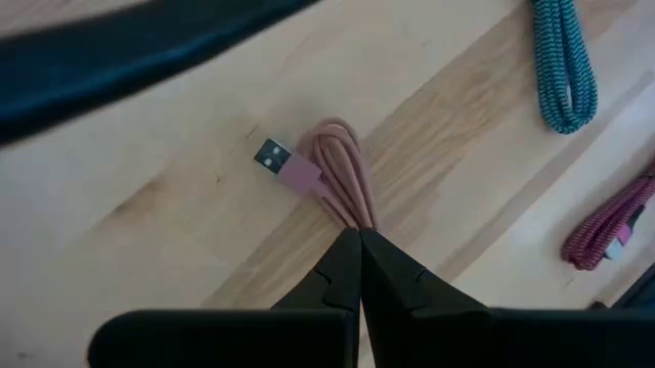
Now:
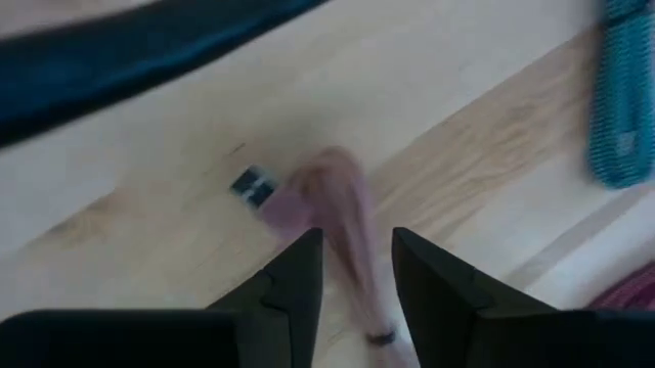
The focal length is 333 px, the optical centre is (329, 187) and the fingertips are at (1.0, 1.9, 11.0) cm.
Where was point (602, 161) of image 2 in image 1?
[552, 109]
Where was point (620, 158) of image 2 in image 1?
[566, 105]
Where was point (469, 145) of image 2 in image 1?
[441, 108]
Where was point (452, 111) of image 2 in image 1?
[425, 81]
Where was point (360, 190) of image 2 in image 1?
[356, 152]
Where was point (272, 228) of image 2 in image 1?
[291, 189]
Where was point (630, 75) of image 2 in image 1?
[562, 35]
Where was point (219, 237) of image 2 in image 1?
[250, 202]
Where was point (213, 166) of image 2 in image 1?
[237, 143]
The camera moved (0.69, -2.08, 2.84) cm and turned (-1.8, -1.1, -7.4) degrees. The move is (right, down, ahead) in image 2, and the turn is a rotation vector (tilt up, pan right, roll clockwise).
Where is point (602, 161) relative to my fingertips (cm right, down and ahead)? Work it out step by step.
Match in image 1: (552, 109)
Lens distortion: small
With the camera's turn undone = (552, 109) rotated by (1.8, 1.1, 7.4) degrees = (572, 127)
Disparity in y = 127 − 161 = -34 px
Pixels from centre = 127 − 187 = -60 px
Depth = (focal length × move down − pixels from centre × move ahead) ÷ disparity = (333 × (-2.08) − (-60) × 2.84) ÷ (-34) = (-692.64 − (-170.4)) ÷ (-34) = -522.24 ÷ (-34) = 15.4 cm
Right of the camera ≈ 12.8 cm
Down from the camera ≈ -1.2 cm
From the fingertips = (right, down, depth) − fingertips = (12.8, -1.2, 15.4) − (1.0, 1.9, 11.0) = (11.8, -3.1, 4.4) cm
Between the fingers? no
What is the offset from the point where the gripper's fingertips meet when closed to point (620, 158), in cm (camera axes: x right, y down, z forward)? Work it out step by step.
Match in image 1: (566, 105)
Lens distortion: small
With the camera's turn undone = (566, 105) rotated by (1.8, 1.1, 7.4) degrees = (587, 125)
Disparity in x = 587 − 620 = -33 px
Pixels from centre = 587 − 329 = 258 px
Depth = (focal length × move right − pixels from centre × move ahead) ÷ disparity = (333 × 0.69 − 258 × 2.84) ÷ (-33) = (229.77 − 732.72) ÷ (-33) = -502.95 ÷ (-33) = 15.2 cm
Right of the camera ≈ 13.5 cm
Down from the camera ≈ -1.3 cm
From the fingertips = (right, down, depth) − fingertips = (13.5, -1.3, 15.2) − (1.0, 1.9, 11.0) = (12.5, -3.2, 4.2) cm
Between the fingers? no
